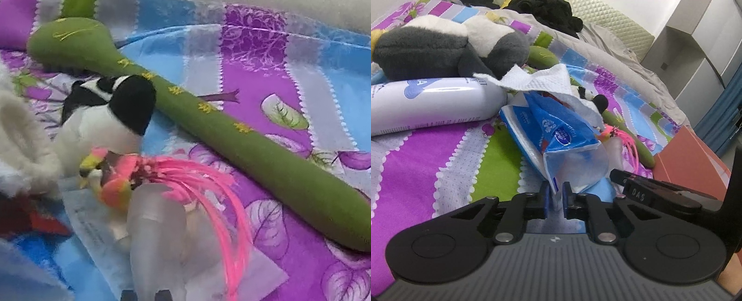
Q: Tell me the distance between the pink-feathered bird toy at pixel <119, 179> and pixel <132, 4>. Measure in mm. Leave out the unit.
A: 374
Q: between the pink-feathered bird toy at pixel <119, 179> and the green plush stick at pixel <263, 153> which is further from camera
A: green plush stick
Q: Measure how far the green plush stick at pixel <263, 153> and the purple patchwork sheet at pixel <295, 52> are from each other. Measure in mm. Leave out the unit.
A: 241
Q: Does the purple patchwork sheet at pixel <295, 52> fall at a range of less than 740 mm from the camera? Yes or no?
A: Yes.
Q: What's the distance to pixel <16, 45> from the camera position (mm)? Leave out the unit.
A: 485
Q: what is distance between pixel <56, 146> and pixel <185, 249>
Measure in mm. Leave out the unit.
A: 109
